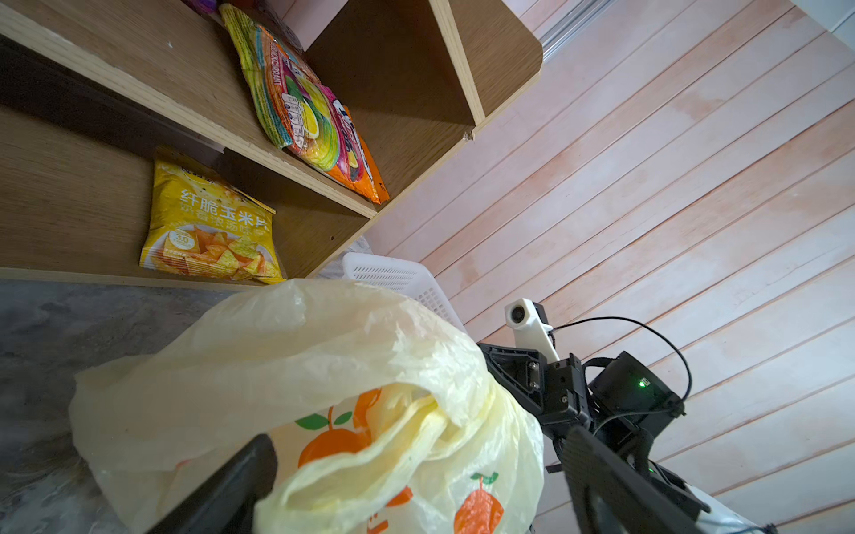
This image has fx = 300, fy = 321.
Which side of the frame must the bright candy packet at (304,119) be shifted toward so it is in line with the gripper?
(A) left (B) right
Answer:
B
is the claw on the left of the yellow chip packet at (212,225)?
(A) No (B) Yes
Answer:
A
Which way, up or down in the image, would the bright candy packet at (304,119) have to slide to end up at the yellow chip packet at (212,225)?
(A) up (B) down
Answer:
B
